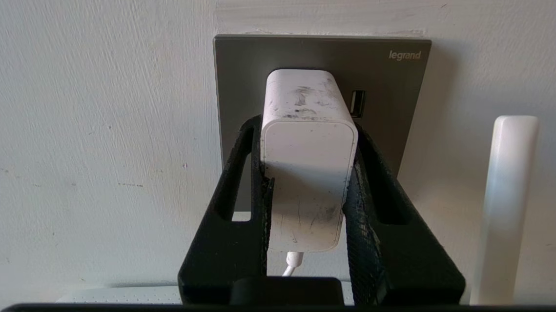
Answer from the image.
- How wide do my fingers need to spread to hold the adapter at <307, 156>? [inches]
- 1.1 in.
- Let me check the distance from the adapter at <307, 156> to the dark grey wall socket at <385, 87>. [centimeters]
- 5.6 cm.
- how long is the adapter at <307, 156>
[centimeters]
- 7.0 cm.
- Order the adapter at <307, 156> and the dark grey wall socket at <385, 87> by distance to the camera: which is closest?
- The adapter.
